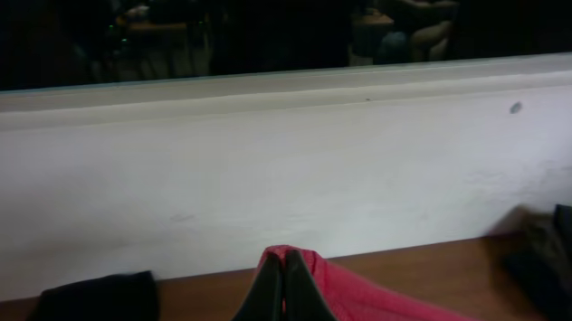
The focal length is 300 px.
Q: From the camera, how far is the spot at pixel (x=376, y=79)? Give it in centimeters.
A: 40.6 cm
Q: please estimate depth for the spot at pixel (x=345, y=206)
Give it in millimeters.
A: 527 mm
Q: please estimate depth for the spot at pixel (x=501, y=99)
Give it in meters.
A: 0.433 m
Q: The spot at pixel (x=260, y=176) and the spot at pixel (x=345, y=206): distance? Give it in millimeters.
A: 172 mm
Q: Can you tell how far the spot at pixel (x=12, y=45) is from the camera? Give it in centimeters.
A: 35.4 cm
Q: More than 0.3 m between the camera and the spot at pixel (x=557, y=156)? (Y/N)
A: Y
